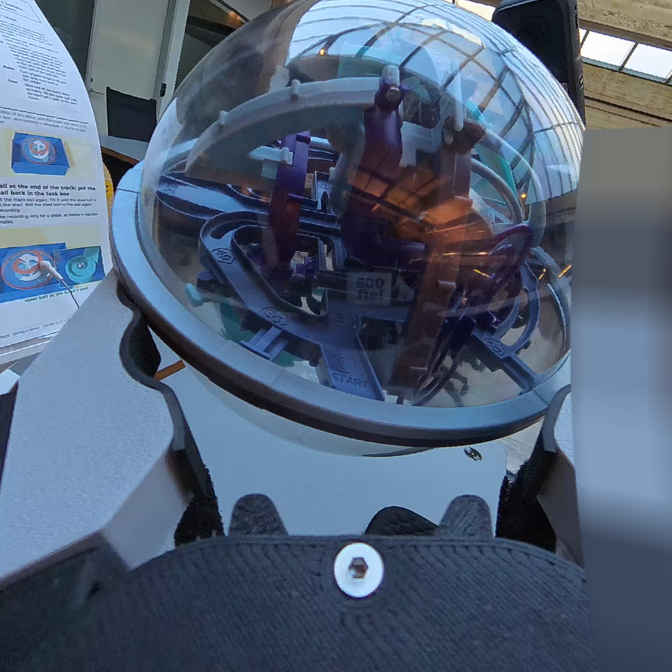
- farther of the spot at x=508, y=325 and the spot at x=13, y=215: The spot at x=13, y=215
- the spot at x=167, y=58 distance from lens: 185.1 in
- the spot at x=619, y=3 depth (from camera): 121.9 in
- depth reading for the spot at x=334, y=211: 3.9 in
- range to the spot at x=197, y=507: 3.3 in
